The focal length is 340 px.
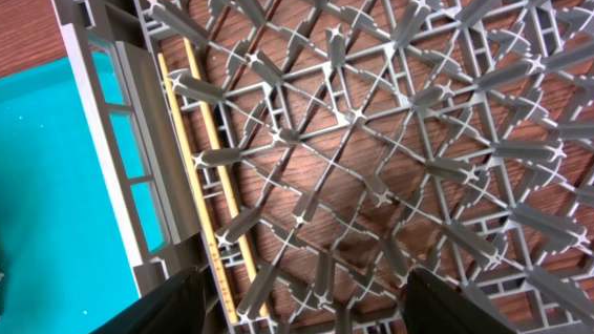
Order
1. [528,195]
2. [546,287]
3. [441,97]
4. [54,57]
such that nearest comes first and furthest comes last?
1. [441,97]
2. [546,287]
3. [528,195]
4. [54,57]

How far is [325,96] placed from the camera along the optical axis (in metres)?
0.288

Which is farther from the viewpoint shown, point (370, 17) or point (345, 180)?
point (345, 180)

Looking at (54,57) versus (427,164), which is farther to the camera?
(54,57)

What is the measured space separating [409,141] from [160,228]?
211 mm

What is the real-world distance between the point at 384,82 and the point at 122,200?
20.4 centimetres

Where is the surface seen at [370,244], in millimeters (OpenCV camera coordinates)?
(64, 67, 295)

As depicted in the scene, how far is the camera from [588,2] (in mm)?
256

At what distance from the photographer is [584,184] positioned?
264mm

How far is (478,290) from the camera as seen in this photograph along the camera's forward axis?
10.34 inches

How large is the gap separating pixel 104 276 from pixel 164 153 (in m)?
0.152

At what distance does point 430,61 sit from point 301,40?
0.105 m

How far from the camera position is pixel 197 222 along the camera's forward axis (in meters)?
0.298

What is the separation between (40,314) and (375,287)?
1.080 ft

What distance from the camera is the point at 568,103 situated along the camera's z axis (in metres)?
0.265

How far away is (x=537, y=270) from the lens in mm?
262

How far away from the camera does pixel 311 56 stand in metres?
0.289

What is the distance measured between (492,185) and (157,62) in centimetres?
30.5

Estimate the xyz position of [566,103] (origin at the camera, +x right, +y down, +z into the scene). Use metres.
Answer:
(0.217, -0.051, 0.266)

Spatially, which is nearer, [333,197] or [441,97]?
[441,97]

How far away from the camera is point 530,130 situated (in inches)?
10.82

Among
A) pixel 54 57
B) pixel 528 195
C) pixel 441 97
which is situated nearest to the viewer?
pixel 441 97

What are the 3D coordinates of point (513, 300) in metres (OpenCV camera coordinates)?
(0.185, 0.114, 0.286)
